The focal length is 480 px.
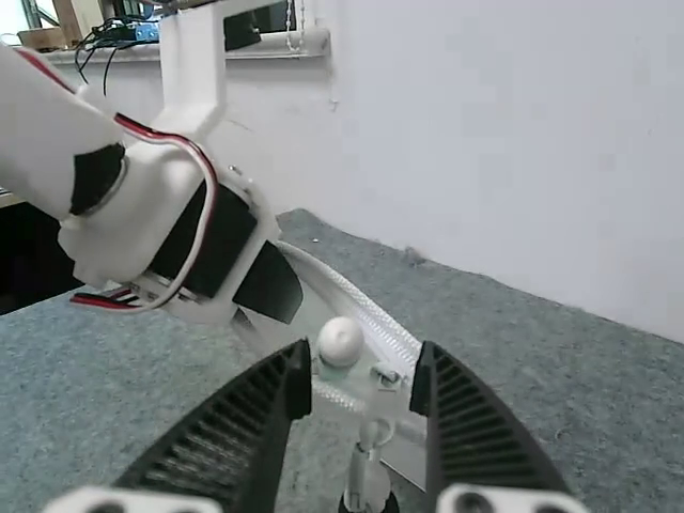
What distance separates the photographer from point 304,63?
28.39 inches

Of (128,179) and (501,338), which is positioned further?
(501,338)

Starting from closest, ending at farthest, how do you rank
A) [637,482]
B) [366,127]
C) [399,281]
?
[637,482] < [399,281] < [366,127]

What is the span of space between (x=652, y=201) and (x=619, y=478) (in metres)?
0.253

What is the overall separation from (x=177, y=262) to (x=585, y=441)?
0.964 feet

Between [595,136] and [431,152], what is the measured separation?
0.199m

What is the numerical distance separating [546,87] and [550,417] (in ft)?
1.027

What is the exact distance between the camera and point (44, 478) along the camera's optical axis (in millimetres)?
324

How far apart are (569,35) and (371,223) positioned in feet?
1.169

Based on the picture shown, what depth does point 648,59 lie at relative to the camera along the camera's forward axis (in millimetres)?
403

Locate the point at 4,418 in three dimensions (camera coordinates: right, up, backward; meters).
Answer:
(-0.271, -0.126, -0.375)

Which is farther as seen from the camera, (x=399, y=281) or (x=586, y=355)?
(x=399, y=281)

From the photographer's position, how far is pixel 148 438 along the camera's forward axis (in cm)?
34.9

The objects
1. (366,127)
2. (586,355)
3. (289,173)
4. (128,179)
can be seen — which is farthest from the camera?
(289,173)

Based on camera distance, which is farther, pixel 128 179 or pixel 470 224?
pixel 470 224

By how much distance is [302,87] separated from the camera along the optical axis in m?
0.740

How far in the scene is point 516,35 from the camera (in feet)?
1.572

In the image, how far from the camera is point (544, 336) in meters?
0.426

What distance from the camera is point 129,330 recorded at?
1.516 feet

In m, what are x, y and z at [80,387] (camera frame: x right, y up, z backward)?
(-0.224, -0.108, -0.399)

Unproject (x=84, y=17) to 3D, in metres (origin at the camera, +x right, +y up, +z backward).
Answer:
(-0.784, 0.703, -1.414)

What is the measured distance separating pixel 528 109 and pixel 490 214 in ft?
0.409

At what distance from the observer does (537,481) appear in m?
0.080
